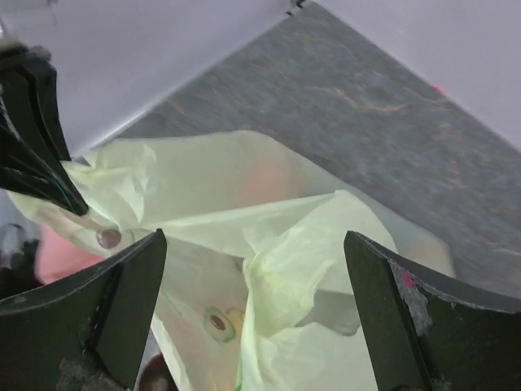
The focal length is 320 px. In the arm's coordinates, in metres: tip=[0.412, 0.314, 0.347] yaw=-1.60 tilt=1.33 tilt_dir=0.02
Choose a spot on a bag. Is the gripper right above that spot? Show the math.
Bag: at (256, 314)
Going straight down, the gripper lands at: (281, 282)
Error right in the picture ≈ -0.017 m
Error up in the picture ≈ -0.023 m
Picture right, in the arm's axes = (cos(yaw), sin(yaw)) = (cos(-1.60), sin(-1.60)) = (-0.029, -1.000)
Picture up, in the arm's axes = (-sin(yaw), cos(yaw)) = (1.000, -0.029)
Move = error right × picture right + error up × picture up = -0.017 × (-0.029, -1.000) + (-0.023) × (1.000, -0.029) = (-0.023, 0.018) m
New position = tip + move = (0.412, 0.314) + (-0.023, 0.018) = (0.389, 0.332) m
Length of the move = √((-0.023)² + 0.018²) = 0.029 m
Lined up (within 0.02 m)? 0.029 ≥ 0.02, so no
